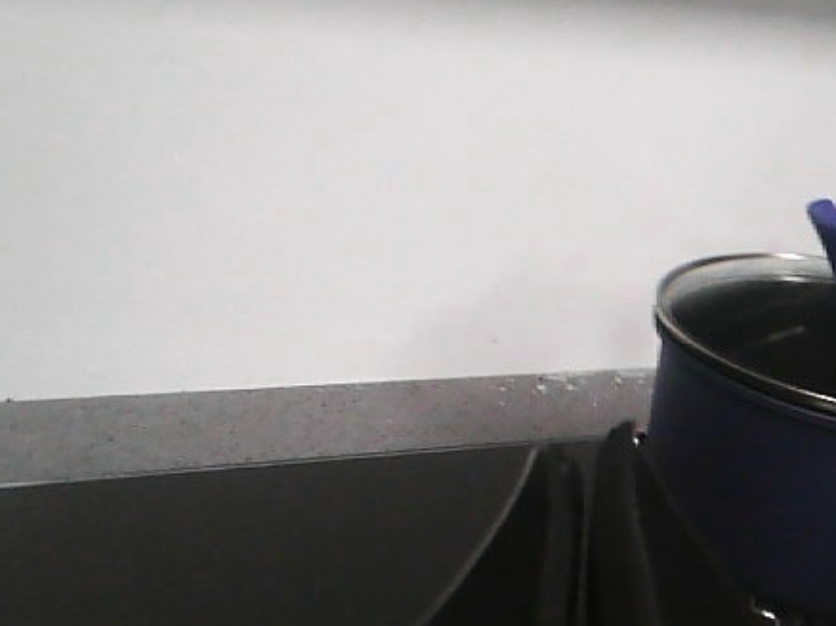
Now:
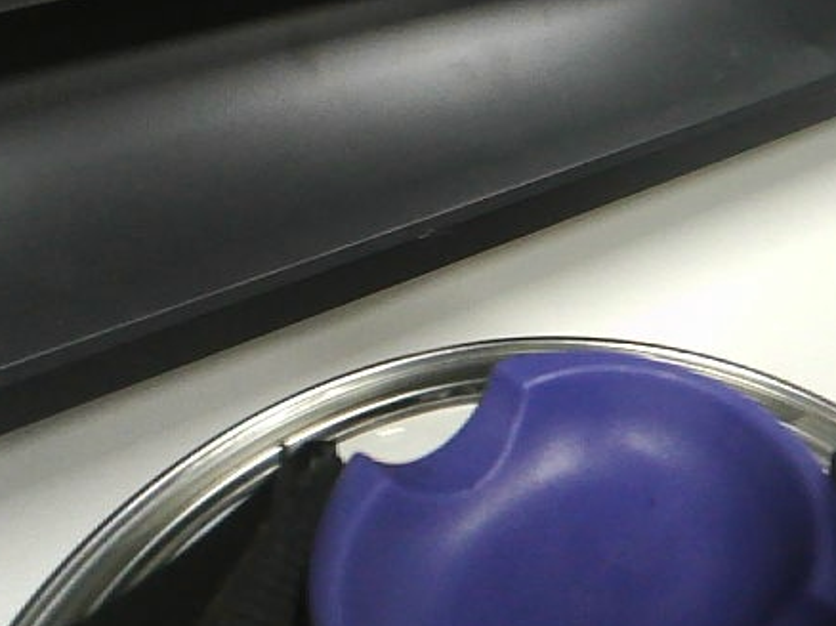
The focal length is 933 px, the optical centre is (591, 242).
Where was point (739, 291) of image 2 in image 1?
[769, 92]
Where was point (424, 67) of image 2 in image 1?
out of view
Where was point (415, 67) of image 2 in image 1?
out of view
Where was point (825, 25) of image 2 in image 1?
out of view
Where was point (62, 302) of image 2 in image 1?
out of view
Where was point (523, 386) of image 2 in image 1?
moved
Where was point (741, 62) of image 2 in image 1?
out of view
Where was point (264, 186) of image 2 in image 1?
out of view
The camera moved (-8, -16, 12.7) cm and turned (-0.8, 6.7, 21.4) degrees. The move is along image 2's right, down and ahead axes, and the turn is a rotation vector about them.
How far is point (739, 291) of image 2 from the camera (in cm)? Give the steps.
Same point in image 1: (769, 92)
Lens distortion: small
Without the rotation = (769, 92) rotated by (0.8, -6.7, -21.4) degrees = (592, 47)
Parallax in y = 47 - 291 = -244 px
Pixels from centre = 47 - 242 = -195 px
Depth = (focal length × move down - pixels from centre × move ahead) / parallax = (933 × (-16) - (-195) × 12.7) / (-244) = (-14928 - (-2476.5)) / (-244) = -12451.5 / (-244) = 51.0 cm
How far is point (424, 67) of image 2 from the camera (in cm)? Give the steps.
Same point in image 1: out of view, so can't triangulate
Depth ≈ 36.3 cm
